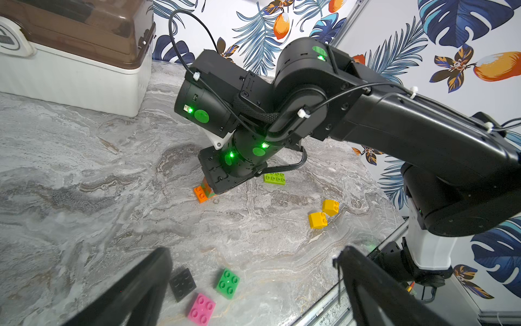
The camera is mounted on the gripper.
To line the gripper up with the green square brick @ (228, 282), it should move 5 cm left and 24 cm down.
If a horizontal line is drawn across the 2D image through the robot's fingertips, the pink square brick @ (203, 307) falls below it.
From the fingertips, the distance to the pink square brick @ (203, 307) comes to 27 cm.
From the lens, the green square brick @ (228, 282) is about 31 cm away.
